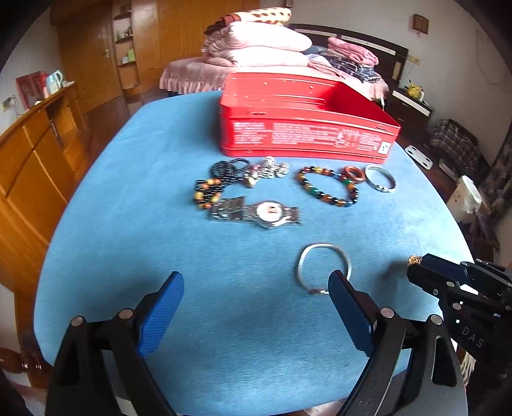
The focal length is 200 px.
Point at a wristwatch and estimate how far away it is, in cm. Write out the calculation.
Location: (269, 214)
Opposite edges: (211, 206), (299, 218)
Size in pixels = √((299 − 211)² + (218 − 206)²) = 89 px
Physical size ≈ 8.0 cm
Depth = focal length × physical size / size in pixels = 200 × 8.0 / 89 = 18.0 cm
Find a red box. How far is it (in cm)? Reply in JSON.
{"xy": [271, 114], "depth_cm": 19.1}
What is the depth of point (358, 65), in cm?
112.7
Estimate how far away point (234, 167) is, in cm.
21.8
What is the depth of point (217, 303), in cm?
13.0
